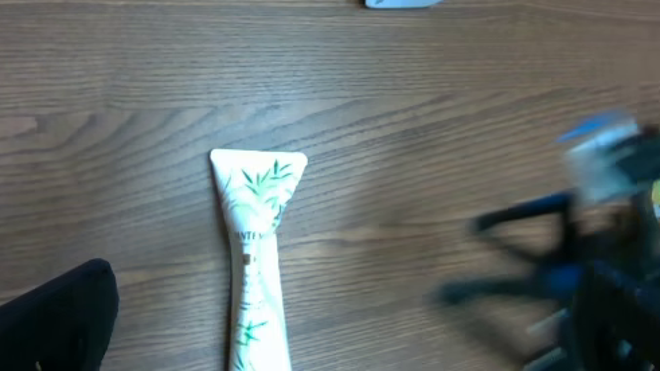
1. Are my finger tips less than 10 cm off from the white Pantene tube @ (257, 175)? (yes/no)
no
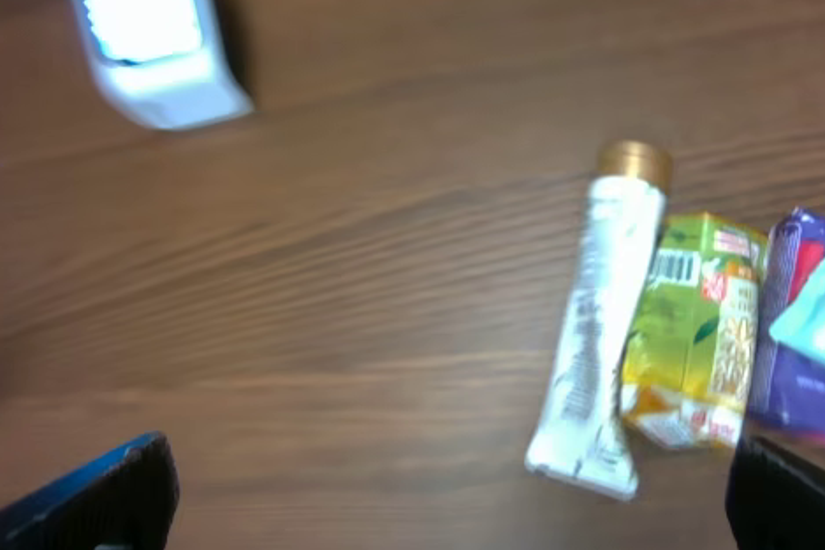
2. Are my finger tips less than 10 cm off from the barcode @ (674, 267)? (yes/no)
no
